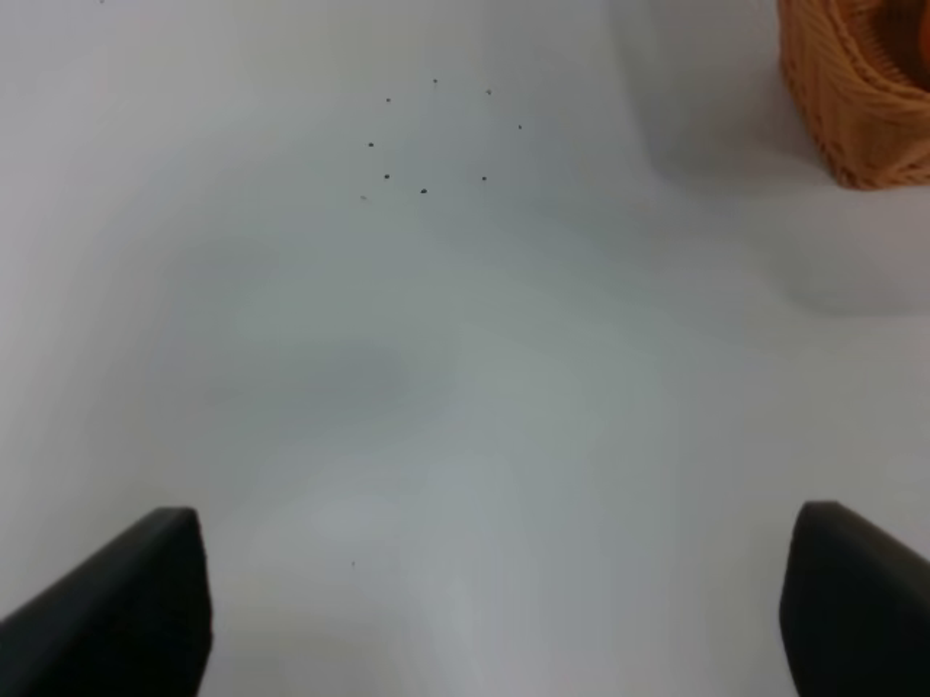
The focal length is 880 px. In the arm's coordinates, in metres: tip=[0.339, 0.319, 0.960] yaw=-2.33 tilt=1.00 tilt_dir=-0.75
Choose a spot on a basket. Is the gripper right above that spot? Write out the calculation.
Basket: at (858, 87)
Spot straight below the gripper: below the image
Error right in the image: about 0.157 m
Error up in the image: about 0.255 m
Image right, in the arm's axes = (cos(yaw), sin(yaw)) = (cos(-2.33), sin(-2.33)) = (-0.688, -0.725)
Image up, in the arm's axes = (-sin(yaw), cos(yaw)) = (0.725, -0.688)
Move = error right * image right + error up * image up = 0.157 * (-0.688, -0.725) + 0.255 * (0.725, -0.688) = (0.077, -0.289) m
Target = tip + move = (0.339, 0.319) + (0.077, -0.289) = (0.416, 0.030) m
Distance to move = sqrt(0.077^2 + (-0.289)^2) = 0.299 m
Lined up (within 0.02 m)? 0.299 >= 0.02, so no
